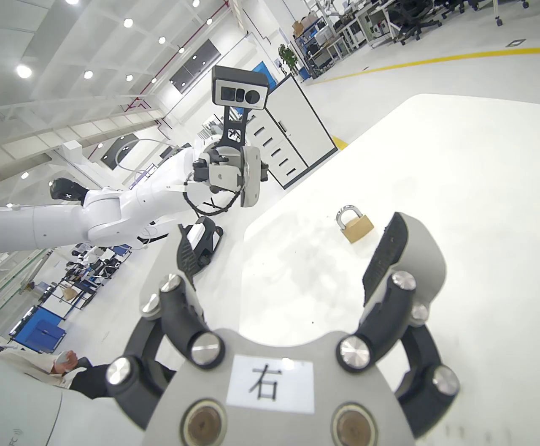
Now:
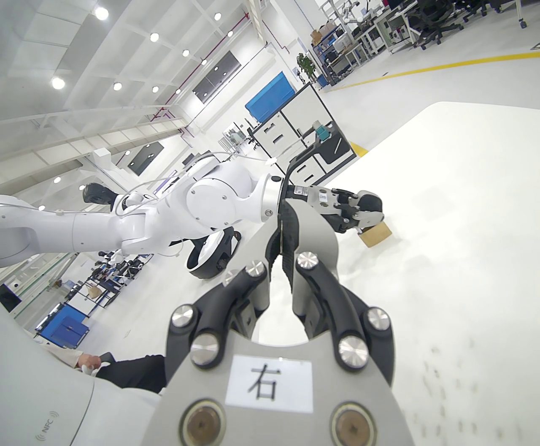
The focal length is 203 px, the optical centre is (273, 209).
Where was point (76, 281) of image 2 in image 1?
[50, 282]
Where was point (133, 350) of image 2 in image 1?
[112, 353]
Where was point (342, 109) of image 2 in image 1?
[324, 102]
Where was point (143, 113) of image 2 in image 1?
[116, 103]
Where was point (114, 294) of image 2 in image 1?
[90, 294]
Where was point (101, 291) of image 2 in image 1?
[77, 292]
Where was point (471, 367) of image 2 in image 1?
[457, 368]
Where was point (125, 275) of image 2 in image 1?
[101, 275]
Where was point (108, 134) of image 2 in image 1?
[78, 125]
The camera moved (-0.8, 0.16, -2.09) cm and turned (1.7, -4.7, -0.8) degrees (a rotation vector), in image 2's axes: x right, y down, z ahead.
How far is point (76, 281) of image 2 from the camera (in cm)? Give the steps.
In image 1: (50, 282)
Lens distortion: too large to triangulate
Depth by eye: about 412.9 cm
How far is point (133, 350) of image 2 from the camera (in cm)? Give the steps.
In image 1: (112, 353)
Lens distortion: too large to triangulate
Depth by eye: about 225.0 cm
